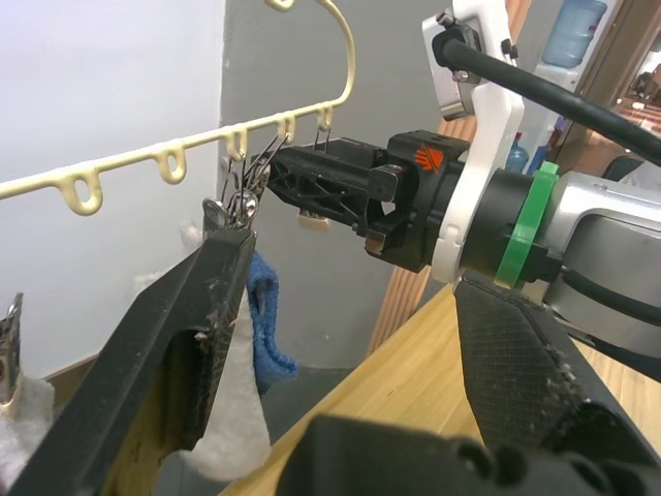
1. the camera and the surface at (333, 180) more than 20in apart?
No.
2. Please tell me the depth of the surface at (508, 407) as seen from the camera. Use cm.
7.4cm.
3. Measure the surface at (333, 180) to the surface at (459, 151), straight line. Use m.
0.051m.
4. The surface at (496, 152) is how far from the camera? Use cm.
15.2cm.
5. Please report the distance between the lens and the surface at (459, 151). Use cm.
16.0cm.
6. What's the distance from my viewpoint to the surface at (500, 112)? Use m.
0.151m.
